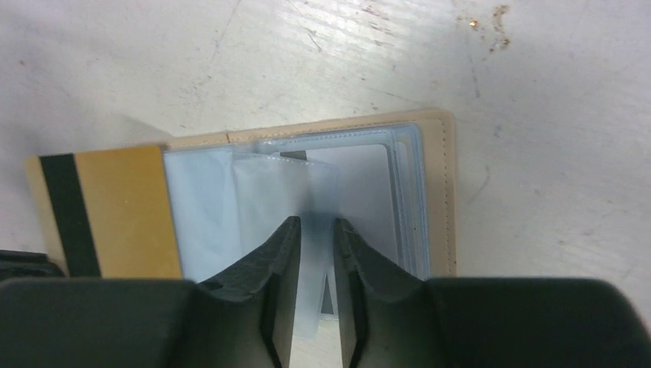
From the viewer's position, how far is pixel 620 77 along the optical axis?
116 millimetres

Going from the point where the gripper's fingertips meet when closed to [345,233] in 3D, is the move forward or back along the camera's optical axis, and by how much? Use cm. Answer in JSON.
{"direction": "back", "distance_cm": 3.0}

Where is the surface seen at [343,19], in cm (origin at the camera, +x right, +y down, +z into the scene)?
(0.8, -6.6, 13.4)

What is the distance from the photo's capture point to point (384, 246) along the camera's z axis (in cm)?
15.5

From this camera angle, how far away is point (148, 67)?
16.3 cm

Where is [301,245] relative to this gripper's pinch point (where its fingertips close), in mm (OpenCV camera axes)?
(-7, 12, 10)

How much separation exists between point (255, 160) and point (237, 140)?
0.58 inches

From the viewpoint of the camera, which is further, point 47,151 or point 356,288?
point 47,151

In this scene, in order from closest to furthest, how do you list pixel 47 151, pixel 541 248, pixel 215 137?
pixel 541 248 → pixel 215 137 → pixel 47 151

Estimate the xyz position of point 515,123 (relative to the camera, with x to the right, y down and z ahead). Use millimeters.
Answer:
(75, -24, 129)

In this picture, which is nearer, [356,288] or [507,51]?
[356,288]

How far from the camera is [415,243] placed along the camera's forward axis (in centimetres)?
15.4

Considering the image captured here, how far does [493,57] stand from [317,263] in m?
0.12

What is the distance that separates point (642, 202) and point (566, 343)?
141 millimetres

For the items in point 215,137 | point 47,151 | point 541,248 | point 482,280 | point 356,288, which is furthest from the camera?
point 47,151

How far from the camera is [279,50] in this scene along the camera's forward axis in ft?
0.47

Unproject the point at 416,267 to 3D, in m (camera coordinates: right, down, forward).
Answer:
(0.044, 0.040, 0.157)

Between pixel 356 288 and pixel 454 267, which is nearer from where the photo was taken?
pixel 356 288

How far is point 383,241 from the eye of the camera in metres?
0.15

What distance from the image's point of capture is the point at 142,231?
0.16 meters

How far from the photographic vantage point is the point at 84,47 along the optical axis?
17.0 centimetres

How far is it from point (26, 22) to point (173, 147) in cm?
10.2

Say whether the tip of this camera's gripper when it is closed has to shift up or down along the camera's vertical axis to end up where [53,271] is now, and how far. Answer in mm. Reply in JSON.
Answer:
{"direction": "down", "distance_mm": 23}

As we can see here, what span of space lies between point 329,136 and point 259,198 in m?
0.05

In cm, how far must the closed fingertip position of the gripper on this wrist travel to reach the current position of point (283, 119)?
5.0

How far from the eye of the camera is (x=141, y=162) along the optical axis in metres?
0.15

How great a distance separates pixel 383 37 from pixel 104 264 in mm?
163
